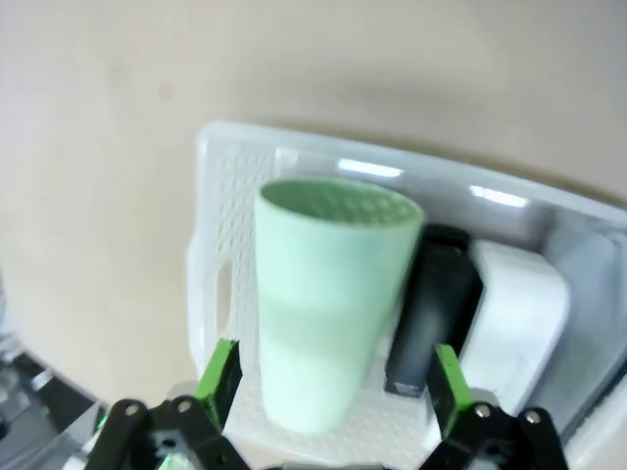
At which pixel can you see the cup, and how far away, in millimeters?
(327,294), 148 millimeters

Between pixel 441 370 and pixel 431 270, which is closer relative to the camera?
pixel 441 370

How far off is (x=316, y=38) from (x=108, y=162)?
216mm

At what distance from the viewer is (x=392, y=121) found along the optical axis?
20.0 cm

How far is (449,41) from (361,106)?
0.067 meters

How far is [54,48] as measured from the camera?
0.271 meters

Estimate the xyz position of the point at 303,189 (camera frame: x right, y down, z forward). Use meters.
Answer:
(-0.002, -0.027, 0.167)

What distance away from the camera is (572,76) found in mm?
150

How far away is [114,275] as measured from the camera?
336mm

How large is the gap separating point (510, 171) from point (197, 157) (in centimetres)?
21.2

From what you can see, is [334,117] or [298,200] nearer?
[298,200]

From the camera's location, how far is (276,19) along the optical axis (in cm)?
19.9

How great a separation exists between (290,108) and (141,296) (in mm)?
236

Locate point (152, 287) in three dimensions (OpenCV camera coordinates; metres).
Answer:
(-0.148, 0.039, 0.319)

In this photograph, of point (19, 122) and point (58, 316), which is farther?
point (58, 316)

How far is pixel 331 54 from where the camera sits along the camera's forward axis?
197 millimetres

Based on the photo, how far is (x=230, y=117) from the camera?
9.20 inches

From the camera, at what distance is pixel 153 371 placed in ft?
1.208
